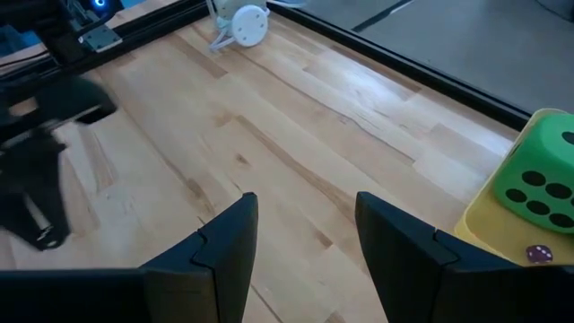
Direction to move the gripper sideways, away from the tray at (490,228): left.
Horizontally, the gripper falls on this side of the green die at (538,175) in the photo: left
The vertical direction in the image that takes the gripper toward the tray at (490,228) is down.
